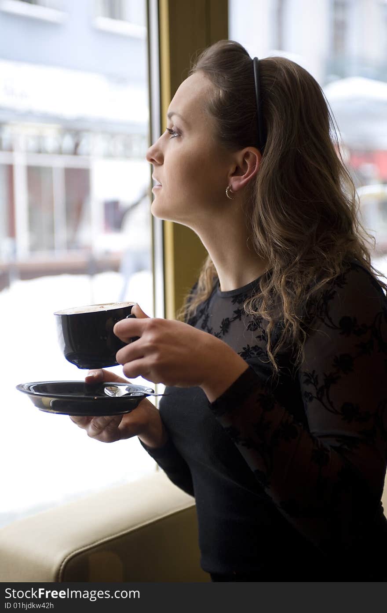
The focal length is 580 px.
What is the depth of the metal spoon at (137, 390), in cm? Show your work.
Opposite edges: (104, 393), (164, 393)
Real span across the view ≈ 9.3 cm
Apparent span = 164 - 104 = 60 px
Distance = focal length * real span / apparent span = 580 * 9.3 / 60 = 89.9 cm
